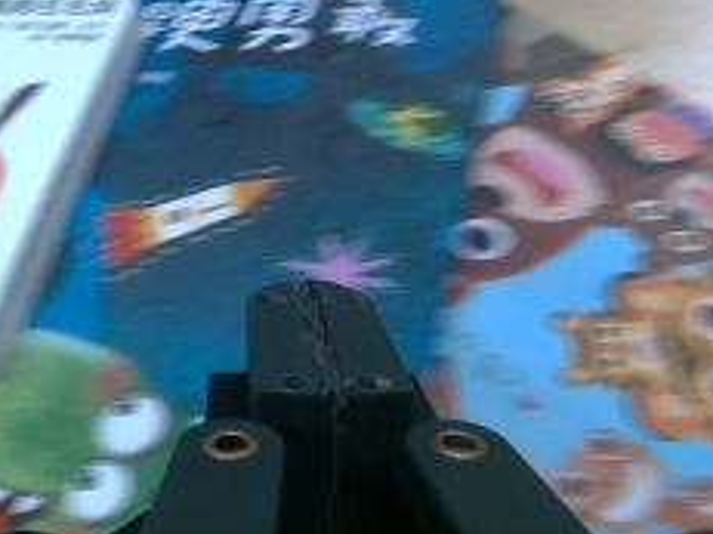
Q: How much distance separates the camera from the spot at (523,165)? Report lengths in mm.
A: I'd say 165 millimeters.
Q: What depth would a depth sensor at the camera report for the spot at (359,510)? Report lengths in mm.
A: I'd estimate 75 millimeters.
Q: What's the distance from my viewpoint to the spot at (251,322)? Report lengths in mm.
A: About 88 millimeters.
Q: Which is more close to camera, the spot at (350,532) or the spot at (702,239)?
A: The spot at (350,532) is closer.
